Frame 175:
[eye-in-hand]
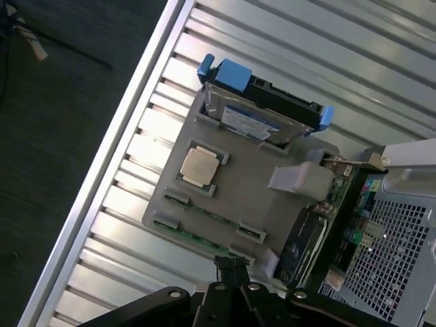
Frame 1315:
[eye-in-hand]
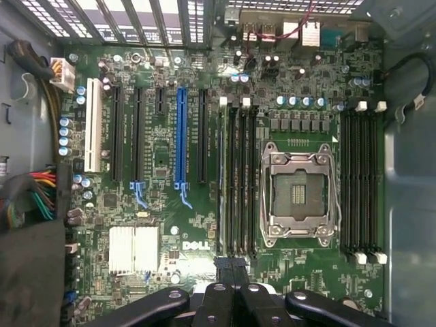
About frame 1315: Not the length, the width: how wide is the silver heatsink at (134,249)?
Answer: about 1.8 inches
